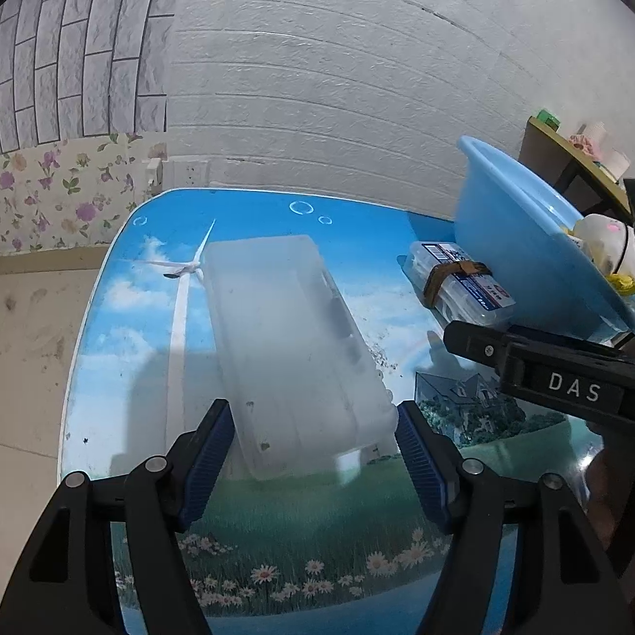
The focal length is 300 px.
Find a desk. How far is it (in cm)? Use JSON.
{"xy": [126, 342], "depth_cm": 13.0}
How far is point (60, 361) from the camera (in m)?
0.586
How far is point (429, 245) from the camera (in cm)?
19.3
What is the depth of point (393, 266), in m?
0.211
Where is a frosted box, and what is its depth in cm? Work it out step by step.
Position in the image: (292, 342)
Edges: (221, 379), (363, 338)
Apparent size = √((363 − 221)² + (379 − 338)²) = 148 px
Actual size ≈ 5.9 cm
Distance from the camera = focal length × actual size / apparent size = 300 × 5.9 / 148 = 12.0 cm
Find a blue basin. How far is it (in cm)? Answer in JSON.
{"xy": [507, 235], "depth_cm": 16.6}
